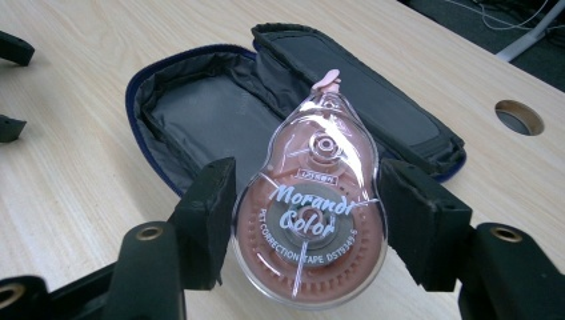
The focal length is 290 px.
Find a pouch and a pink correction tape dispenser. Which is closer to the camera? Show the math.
Pouch: pixel (212, 98), depth ≈ 26.9 cm
Pink correction tape dispenser: pixel (311, 239), depth ≈ 8.3 cm
Compare the depths: 8.3 < 26.9
Closer to the camera: pink correction tape dispenser
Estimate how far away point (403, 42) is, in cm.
36.1
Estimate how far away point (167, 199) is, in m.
0.220
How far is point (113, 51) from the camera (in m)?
0.305
